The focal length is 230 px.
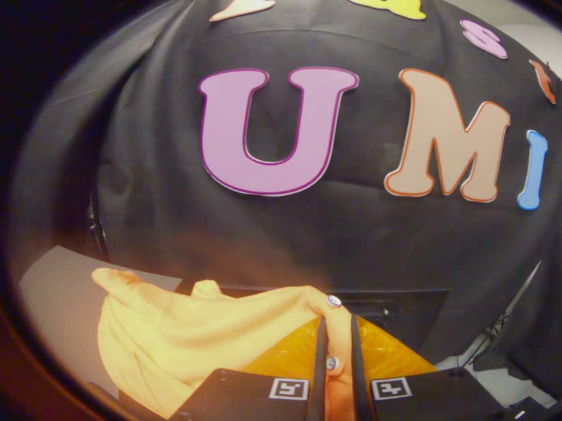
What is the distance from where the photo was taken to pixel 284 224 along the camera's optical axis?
0.473 m

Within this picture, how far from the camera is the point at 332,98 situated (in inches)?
13.68

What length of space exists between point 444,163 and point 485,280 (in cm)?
44.6

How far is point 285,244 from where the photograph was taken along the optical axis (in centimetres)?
48.8

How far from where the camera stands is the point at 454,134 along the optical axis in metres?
0.316

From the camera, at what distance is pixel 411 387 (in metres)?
0.042

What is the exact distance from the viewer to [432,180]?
1.166 feet

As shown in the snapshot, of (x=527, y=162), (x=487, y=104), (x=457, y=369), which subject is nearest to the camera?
(x=457, y=369)

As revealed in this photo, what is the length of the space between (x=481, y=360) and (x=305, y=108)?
1.581m

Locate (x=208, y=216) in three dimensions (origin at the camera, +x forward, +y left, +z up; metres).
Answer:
(0.511, 0.172, -0.013)

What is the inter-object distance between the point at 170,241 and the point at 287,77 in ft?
1.666

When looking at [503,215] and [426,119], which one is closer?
[426,119]

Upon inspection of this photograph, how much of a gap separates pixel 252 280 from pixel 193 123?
445 mm

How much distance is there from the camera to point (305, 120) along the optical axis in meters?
0.377

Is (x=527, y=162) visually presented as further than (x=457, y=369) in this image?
Yes

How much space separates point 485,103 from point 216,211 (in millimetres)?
664

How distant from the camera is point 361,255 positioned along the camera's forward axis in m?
0.455

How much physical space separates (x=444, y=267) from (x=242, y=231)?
0.497m

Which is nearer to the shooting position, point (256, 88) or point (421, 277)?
point (256, 88)

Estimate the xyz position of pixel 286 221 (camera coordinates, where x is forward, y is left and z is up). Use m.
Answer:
(0.469, -0.011, -0.026)

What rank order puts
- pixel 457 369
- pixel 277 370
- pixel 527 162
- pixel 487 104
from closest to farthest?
1. pixel 457 369
2. pixel 277 370
3. pixel 487 104
4. pixel 527 162

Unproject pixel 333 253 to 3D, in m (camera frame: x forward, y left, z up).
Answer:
(0.467, -0.111, -0.105)

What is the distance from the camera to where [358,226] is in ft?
1.426
